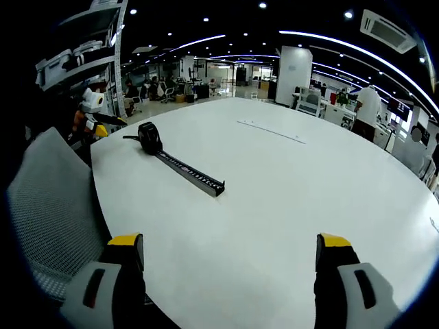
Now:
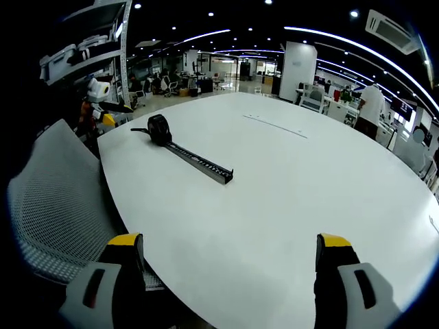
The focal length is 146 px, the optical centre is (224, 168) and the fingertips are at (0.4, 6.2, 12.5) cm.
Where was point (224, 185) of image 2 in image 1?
[215, 198]
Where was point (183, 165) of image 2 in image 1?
[173, 176]
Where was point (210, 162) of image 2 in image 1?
[201, 172]
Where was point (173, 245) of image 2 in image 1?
[165, 254]
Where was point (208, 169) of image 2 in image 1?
[198, 180]
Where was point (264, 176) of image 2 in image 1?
[259, 186]
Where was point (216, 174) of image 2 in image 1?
[207, 186]
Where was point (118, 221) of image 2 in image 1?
[106, 233]
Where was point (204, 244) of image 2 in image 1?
[197, 253]
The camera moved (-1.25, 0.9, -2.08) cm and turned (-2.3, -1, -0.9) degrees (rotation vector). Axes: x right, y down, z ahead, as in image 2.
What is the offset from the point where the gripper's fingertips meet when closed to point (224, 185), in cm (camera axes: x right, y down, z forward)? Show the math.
Same point in image 1: (215, 198)
Lens distortion: small
Corrected for the turn = (215, 198) rotated by (2.3, 1, 0.9) degrees = (217, 192)
Parallax in x = 217 - 224 = -7 px, too small to triangulate
Depth ≈ 29.4 cm
Right of the camera = (x - centre x) × depth / focal length = (224 - 224) × 29.4 / 146 = 0.0 cm
Down from the camera = (y - centre y) × depth / focal length = (185 - 168) × 29.4 / 146 = 3.4 cm
From the fingertips = (right, down, depth) - fingertips = (0.0, 3.4, 29.4) - (0.4, 6.2, 12.5) = (-0.4, -2.8, 16.9) cm
Would closing now pinch that exact spot? no
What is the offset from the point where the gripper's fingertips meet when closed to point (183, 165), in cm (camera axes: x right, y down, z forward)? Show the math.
Same point in image 1: (173, 176)
Lens distortion: small
Corrected for the turn = (173, 176) rotated by (2.3, 1, 0.9) degrees = (176, 169)
Parallax in x = 176 - 183 = -7 px, too small to triangulate
Depth ≈ 34.2 cm
Right of the camera ≈ -10.0 cm
Down from the camera ≈ -0.6 cm
From the fingertips = (right, down, depth) - fingertips = (-10.0, -0.6, 34.2) - (0.4, 6.2, 12.5) = (-10.4, -6.8, 21.7) cm
Would closing now pinch that exact spot? no
